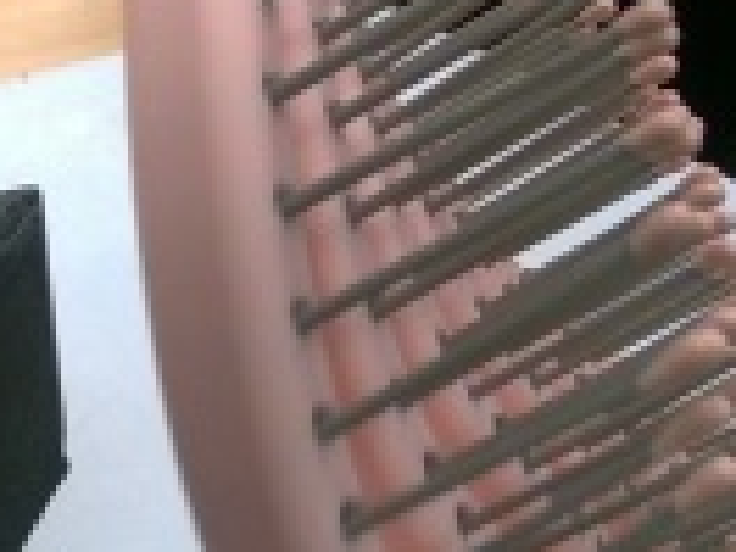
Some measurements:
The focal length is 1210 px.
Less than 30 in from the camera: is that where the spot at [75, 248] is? yes
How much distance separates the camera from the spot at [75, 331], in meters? 0.342 m
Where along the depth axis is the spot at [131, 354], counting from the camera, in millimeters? 338 mm
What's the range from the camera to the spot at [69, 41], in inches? 20.6 in
